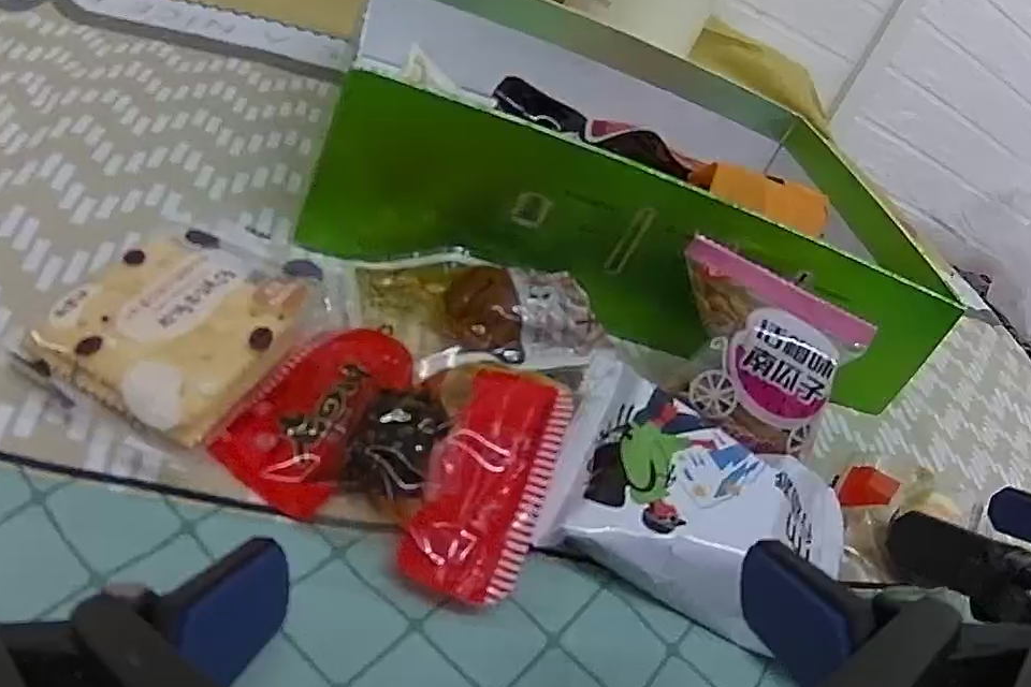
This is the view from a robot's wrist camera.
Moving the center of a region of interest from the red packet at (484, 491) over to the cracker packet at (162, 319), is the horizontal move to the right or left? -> left
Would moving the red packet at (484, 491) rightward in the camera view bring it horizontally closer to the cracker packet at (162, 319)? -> no
